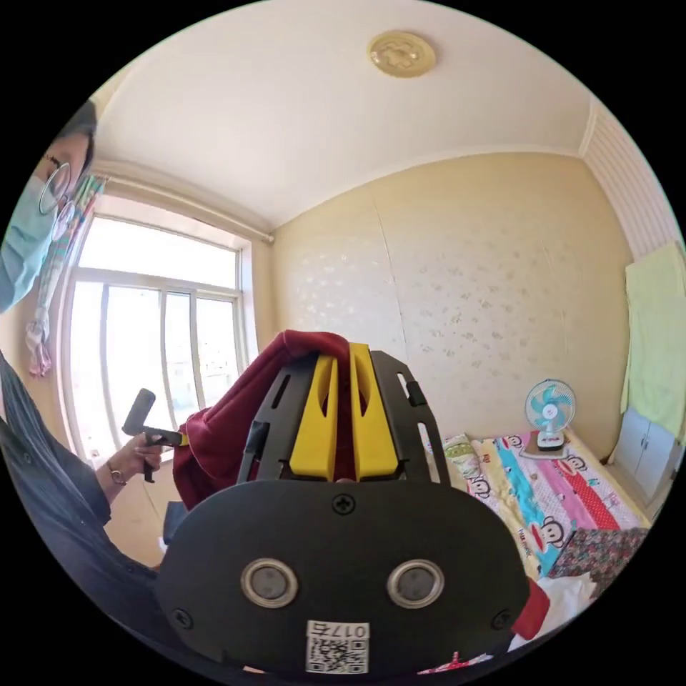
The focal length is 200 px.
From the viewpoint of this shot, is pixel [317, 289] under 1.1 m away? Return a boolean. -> false
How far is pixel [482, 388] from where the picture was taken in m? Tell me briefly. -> Depth: 1.37 m.
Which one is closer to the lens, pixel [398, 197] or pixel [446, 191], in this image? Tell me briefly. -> pixel [446, 191]
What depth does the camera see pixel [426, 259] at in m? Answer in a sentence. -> It's 1.54 m away.
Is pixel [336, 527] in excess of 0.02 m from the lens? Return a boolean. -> true
